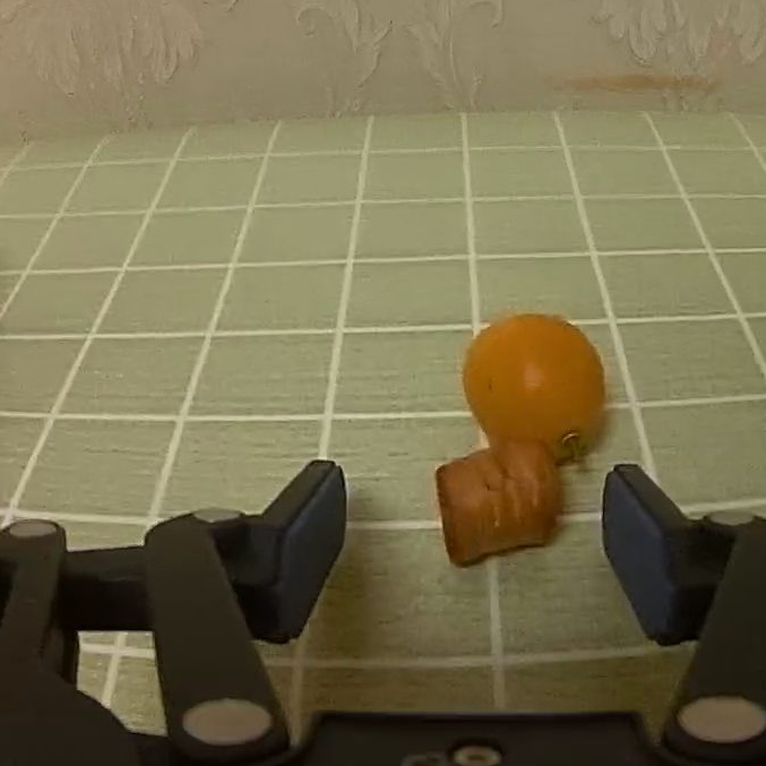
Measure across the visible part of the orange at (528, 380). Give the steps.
Actual size ≈ 3.2 cm
Endpoints: (464, 364), (604, 401)
Size in pixels = √((604 - 464)² + (401 - 364)²) = 145 px
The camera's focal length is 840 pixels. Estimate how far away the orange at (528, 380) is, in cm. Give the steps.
Distance = focal length · actual size / size in pixels = 840 · 3.2 / 145 = 18.5 cm
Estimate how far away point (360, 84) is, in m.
0.369
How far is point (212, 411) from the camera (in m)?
0.206
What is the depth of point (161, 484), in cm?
18.4
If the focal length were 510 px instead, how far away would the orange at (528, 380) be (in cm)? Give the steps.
Distance = focal length · actual size / size in pixels = 510 · 3.2 / 145 = 11.3 cm
